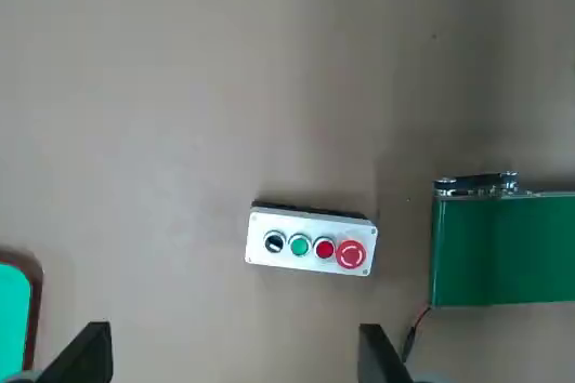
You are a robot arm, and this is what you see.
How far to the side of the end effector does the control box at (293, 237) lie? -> right by 45 millimetres
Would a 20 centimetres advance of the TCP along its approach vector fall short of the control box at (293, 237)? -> yes
